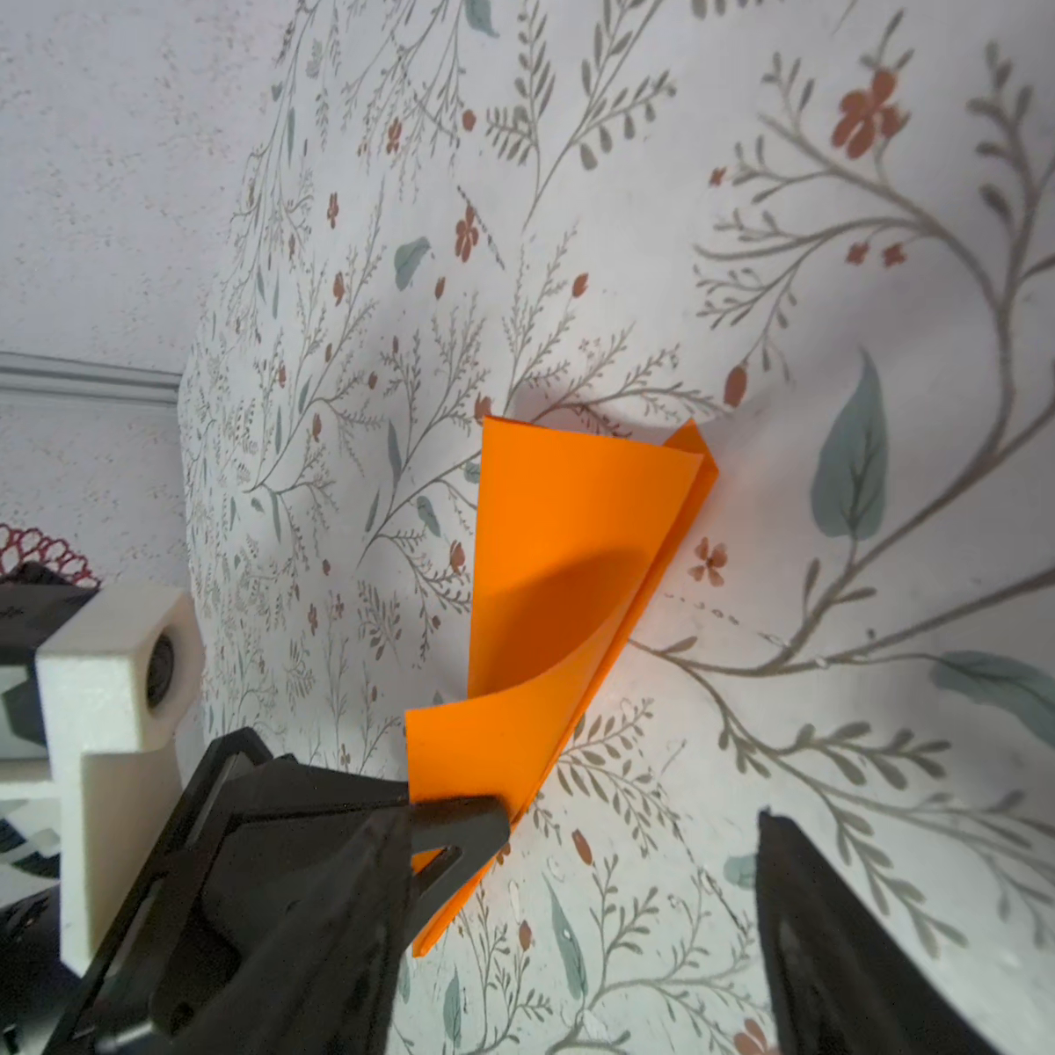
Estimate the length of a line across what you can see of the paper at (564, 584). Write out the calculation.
Actual span ≈ 11.2 cm
Endpoints: (505, 804), (604, 437)
Span in pixels = √((604 − 505)² + (804 − 437)²) = 380 px
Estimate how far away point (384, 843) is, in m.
0.09
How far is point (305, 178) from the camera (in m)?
0.34
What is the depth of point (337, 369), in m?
0.31
